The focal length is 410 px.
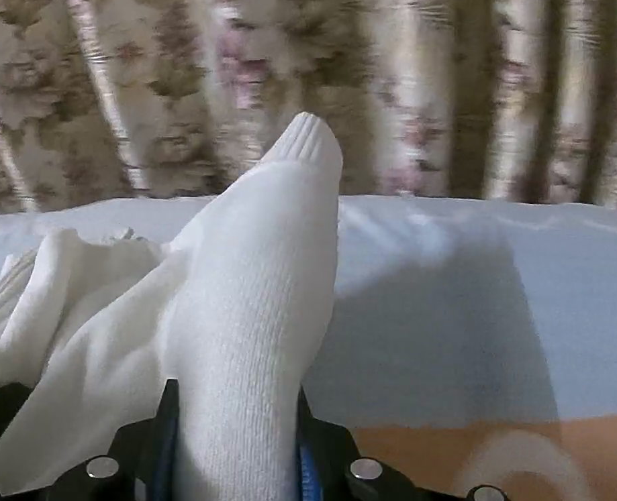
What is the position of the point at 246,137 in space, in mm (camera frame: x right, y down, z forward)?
(-79, -151, 536)

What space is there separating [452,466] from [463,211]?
0.244 m

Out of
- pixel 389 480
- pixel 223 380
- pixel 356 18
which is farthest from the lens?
pixel 356 18

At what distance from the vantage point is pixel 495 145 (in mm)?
512

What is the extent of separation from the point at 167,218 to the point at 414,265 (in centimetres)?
24.4

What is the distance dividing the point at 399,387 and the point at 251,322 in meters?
0.150

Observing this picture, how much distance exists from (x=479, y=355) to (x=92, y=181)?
27.91 inches

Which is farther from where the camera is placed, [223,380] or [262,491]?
[223,380]

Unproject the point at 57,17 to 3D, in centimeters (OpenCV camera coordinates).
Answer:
(-39.5, -41.3, 52.6)

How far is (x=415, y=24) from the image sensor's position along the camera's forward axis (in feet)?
1.367

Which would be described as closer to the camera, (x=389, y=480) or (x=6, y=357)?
(x=389, y=480)

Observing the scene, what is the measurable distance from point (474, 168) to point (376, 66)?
0.197 metres

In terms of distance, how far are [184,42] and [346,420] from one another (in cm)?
57.7

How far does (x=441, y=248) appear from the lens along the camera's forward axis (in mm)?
332

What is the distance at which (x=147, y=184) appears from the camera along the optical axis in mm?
649

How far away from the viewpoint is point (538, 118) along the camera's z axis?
0.463 metres

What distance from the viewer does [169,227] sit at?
387mm

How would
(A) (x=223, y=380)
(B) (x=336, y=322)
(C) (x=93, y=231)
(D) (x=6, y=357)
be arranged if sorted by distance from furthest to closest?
(C) (x=93, y=231) > (B) (x=336, y=322) > (D) (x=6, y=357) > (A) (x=223, y=380)

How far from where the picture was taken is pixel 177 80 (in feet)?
1.928

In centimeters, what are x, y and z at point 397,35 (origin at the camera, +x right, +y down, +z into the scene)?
(11.5, -25.4, 44.2)

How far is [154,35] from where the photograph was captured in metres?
0.530

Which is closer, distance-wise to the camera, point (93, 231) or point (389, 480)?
point (389, 480)

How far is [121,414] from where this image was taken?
4.86 inches
